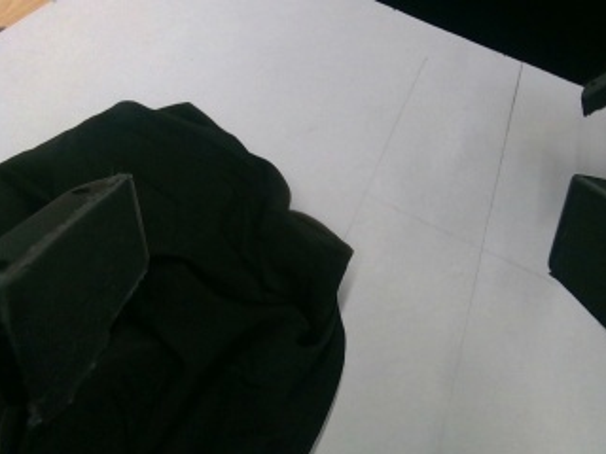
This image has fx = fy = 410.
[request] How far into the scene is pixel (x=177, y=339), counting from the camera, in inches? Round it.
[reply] About 7 inches.
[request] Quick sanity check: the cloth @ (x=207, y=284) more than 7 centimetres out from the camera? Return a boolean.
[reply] True
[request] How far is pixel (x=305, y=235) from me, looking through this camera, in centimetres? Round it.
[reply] Looks like 22 centimetres.
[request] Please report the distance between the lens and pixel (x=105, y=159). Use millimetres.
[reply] The camera is 204 millimetres from pixel (x=105, y=159).
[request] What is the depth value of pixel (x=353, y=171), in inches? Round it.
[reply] I'd estimate 12 inches.
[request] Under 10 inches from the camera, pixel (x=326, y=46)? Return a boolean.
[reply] False
